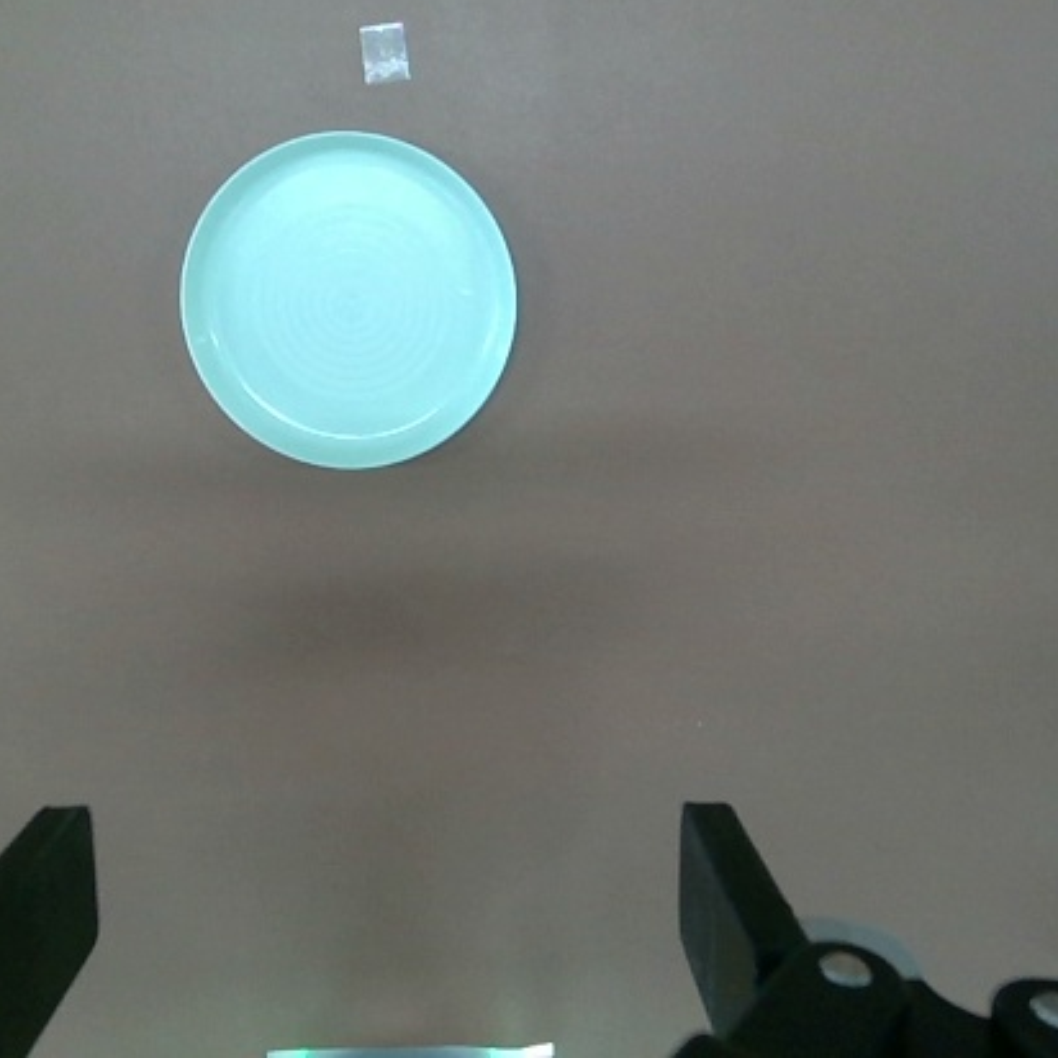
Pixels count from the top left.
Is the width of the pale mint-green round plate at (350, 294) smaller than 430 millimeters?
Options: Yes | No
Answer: Yes
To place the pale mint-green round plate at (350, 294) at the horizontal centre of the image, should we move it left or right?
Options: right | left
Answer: right
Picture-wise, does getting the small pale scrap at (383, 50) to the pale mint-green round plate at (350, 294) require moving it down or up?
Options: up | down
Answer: down
